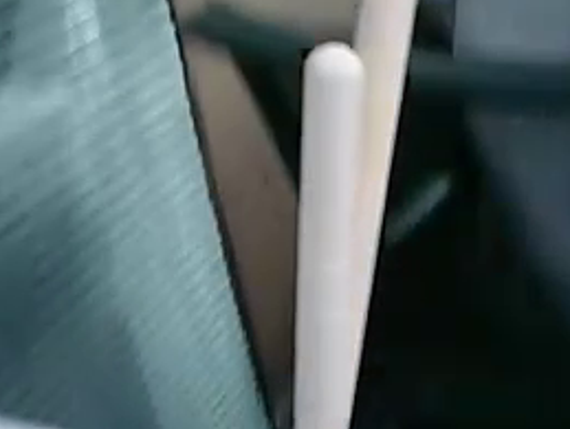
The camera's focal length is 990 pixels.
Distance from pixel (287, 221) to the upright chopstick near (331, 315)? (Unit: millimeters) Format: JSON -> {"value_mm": 1102}
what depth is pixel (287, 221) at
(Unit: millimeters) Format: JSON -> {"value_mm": 1225}
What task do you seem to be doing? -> Possibly handling pale sticks, but it's unclear
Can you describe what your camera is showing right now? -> A blurry close-up shows two pale, upright sticks, one with a rounded tip, beside a ribbed, translucent teal surface, with dark shapes and a patch of brown behind them.
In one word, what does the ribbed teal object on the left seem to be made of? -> Plastic
